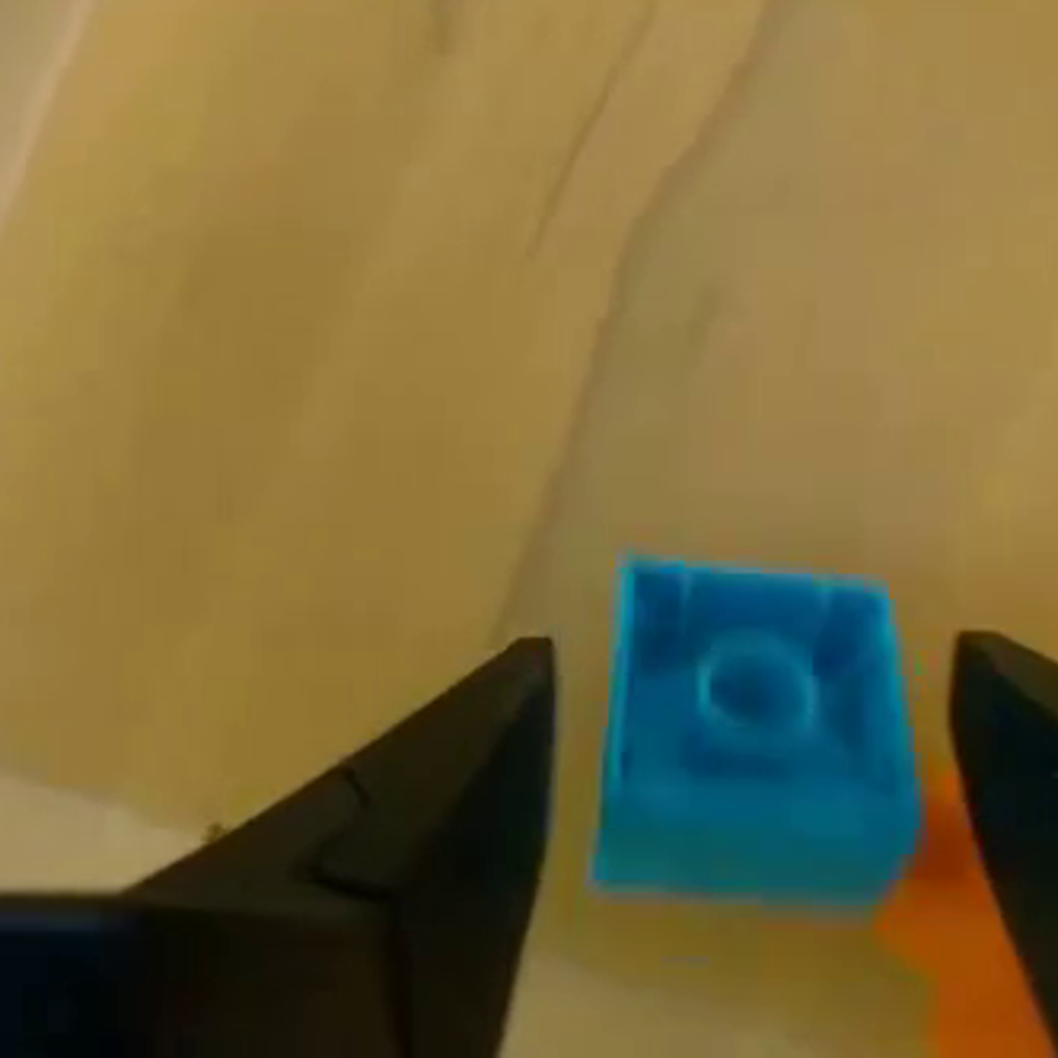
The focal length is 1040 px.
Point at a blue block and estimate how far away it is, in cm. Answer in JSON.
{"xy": [763, 788], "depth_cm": 10.1}
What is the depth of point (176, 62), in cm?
13.5
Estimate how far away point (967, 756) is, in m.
0.102
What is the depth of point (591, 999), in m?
0.137
